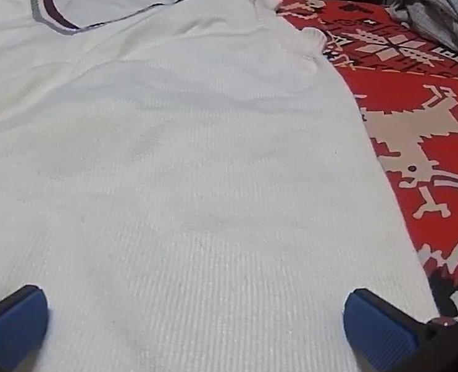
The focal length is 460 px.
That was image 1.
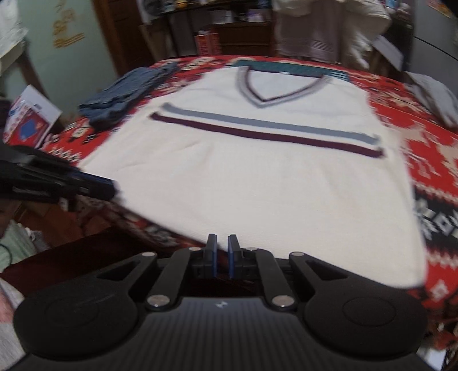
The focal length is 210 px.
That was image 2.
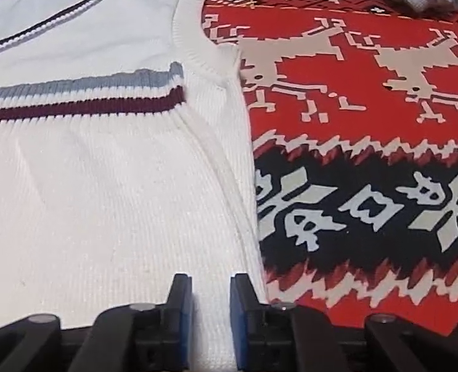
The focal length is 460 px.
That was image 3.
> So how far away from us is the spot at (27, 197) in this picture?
7.9 in
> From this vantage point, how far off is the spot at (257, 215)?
8.0 in
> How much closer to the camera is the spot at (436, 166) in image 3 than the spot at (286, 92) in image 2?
3.7 in
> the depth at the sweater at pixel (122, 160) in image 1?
8.5 in
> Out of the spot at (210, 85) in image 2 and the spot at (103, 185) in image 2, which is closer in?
the spot at (103, 185) in image 2
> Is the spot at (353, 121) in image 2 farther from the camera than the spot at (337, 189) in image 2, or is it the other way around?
the spot at (353, 121) in image 2
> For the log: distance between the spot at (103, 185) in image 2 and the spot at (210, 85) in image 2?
12.0 in
